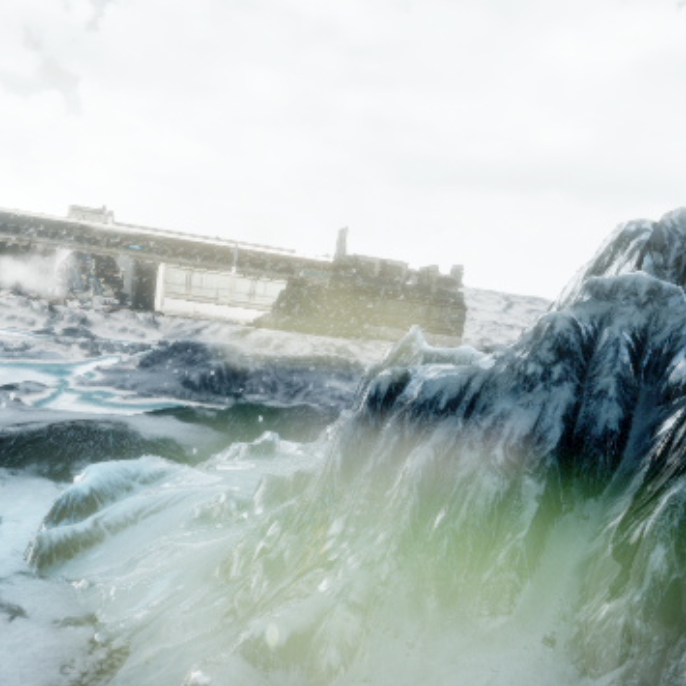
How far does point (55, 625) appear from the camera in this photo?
5933mm

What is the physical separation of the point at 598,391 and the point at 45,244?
35163mm

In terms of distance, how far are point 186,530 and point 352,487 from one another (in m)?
3.43

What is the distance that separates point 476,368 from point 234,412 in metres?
9.68

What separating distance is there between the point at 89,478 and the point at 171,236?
3111 cm

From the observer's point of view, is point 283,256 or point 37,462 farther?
point 283,256

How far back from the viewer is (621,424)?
4676mm

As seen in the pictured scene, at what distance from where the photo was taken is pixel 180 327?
3309 centimetres

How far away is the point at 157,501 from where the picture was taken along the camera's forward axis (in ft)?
27.8

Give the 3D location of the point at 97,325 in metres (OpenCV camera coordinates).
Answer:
(-11.97, -0.72, 30.62)

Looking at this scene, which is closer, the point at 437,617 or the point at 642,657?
the point at 642,657

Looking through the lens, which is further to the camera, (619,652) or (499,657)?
(499,657)

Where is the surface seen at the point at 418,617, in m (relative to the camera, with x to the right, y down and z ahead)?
(0.52, 1.89, 4.10)

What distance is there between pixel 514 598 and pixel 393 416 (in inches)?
74.5

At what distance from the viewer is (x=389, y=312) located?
3773 centimetres

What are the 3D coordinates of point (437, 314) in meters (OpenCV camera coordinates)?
(5.88, -1.64, 38.26)

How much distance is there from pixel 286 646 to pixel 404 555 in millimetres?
1031

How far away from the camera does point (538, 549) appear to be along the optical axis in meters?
4.10

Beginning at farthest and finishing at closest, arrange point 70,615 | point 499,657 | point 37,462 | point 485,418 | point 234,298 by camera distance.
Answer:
point 234,298, point 37,462, point 70,615, point 485,418, point 499,657

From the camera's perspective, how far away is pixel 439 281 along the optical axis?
170 ft

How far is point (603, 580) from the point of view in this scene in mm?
3777

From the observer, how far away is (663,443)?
4241mm

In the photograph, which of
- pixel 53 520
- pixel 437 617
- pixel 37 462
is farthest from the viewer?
pixel 37 462
